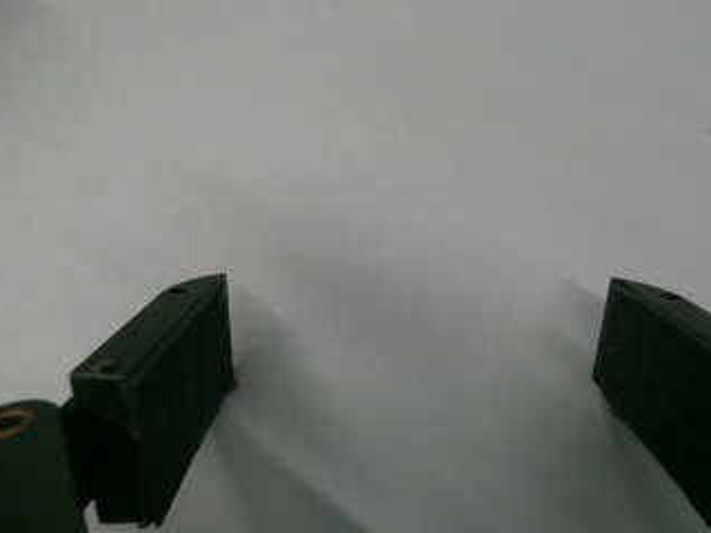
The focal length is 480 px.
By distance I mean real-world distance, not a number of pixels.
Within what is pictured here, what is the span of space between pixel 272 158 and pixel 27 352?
0.242 feet

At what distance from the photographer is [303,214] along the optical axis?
0.124m

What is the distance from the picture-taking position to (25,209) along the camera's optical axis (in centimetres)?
12.6

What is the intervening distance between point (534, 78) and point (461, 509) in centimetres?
12.2

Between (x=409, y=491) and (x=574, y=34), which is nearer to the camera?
(x=409, y=491)

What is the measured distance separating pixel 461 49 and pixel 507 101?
0.025 m

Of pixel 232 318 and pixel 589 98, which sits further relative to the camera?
pixel 589 98

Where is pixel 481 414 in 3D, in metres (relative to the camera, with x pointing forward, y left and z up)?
(0.099, -0.026, -0.031)

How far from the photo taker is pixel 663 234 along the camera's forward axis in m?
0.118

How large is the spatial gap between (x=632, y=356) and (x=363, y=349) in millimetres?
52

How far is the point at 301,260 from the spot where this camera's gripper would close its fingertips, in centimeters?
2.6

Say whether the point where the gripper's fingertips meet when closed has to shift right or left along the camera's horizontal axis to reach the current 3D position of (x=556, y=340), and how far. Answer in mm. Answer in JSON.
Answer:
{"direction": "right", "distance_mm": 33}

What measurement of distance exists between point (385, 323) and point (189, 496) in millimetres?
52

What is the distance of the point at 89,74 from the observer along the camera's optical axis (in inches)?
5.90

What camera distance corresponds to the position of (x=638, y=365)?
0.075 meters

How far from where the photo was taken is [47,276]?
117mm

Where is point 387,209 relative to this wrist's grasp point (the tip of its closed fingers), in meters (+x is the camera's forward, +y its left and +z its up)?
(0.012, 0.003, 0.021)

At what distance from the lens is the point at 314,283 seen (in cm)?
11.4

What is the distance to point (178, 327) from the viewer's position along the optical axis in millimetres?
68

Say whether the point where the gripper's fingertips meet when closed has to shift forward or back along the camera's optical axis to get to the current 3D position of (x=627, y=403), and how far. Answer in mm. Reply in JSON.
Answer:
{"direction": "back", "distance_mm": 33}

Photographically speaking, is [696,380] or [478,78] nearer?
[696,380]

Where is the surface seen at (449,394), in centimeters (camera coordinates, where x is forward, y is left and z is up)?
(10.1, -2.0, -2.7)

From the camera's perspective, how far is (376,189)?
127 millimetres

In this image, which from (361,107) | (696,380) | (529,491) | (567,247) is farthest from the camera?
(361,107)

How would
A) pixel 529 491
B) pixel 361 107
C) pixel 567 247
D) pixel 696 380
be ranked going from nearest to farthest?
pixel 696 380, pixel 529 491, pixel 567 247, pixel 361 107

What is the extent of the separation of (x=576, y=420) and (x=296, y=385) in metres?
0.059

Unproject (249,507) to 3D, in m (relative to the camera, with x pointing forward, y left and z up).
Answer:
(0.092, 0.020, -0.046)
